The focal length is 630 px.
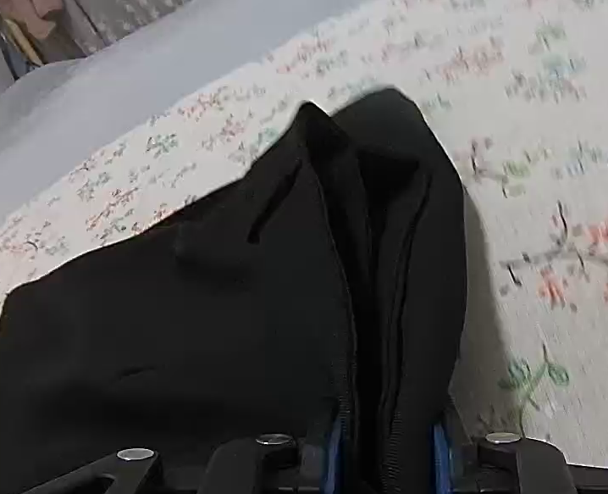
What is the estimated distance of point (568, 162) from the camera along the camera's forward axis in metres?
0.25

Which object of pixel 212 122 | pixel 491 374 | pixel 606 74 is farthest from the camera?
pixel 212 122

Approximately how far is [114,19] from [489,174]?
88.84 inches

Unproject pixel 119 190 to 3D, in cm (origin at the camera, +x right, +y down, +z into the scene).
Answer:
(-15.5, -4.7, 51.3)

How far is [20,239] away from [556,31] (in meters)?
0.50

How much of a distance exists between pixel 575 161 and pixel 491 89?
0.10 meters

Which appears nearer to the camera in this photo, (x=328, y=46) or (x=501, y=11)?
(x=501, y=11)

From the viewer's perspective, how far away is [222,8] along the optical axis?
3.206 feet

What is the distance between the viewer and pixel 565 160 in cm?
25.2

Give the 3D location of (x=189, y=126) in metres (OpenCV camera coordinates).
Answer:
(-0.102, -0.105, 0.544)

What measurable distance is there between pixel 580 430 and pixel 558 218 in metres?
0.10

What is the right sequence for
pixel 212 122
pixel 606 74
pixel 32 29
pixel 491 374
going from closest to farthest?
1. pixel 491 374
2. pixel 606 74
3. pixel 212 122
4. pixel 32 29

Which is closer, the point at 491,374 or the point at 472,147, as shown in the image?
the point at 491,374

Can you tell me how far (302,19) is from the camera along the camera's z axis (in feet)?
2.18

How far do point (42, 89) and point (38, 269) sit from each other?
3.277 ft

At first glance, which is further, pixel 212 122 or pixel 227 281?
pixel 212 122

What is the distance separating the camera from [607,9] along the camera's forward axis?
338 millimetres

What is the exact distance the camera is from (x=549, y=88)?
0.30 meters

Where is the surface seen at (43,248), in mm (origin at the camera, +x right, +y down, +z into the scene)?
(-225, 0, 513)

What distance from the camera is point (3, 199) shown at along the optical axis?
0.78 m

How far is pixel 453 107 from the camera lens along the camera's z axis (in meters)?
0.33

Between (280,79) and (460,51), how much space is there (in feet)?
0.57

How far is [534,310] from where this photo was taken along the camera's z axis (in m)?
0.20
